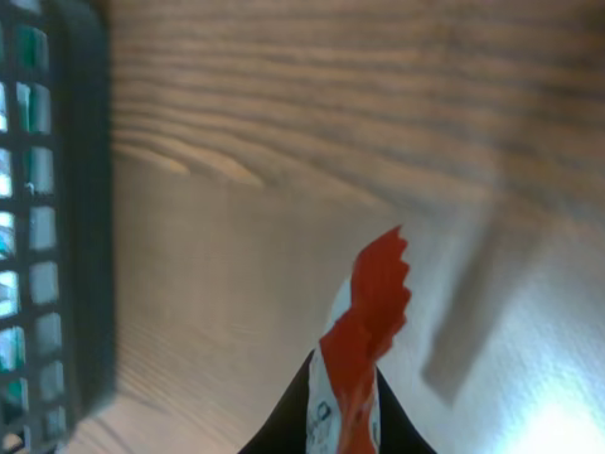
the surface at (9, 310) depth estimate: 0.26 meters
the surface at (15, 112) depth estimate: 0.24 meters
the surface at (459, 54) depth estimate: 0.16 meters
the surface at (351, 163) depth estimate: 0.20 meters
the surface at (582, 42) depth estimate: 0.14 meters
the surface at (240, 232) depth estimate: 0.24 meters
